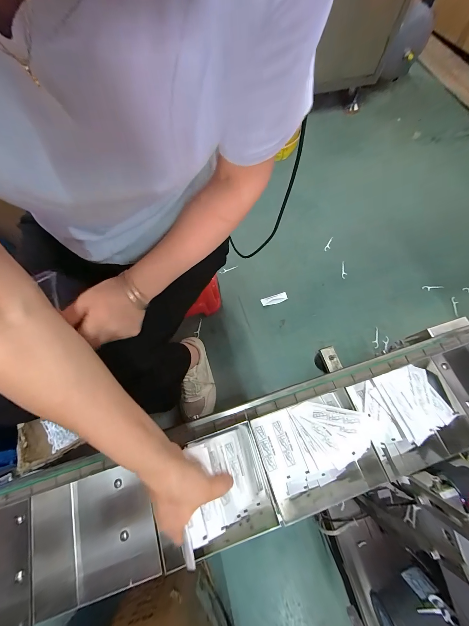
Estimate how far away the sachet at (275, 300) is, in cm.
83.9
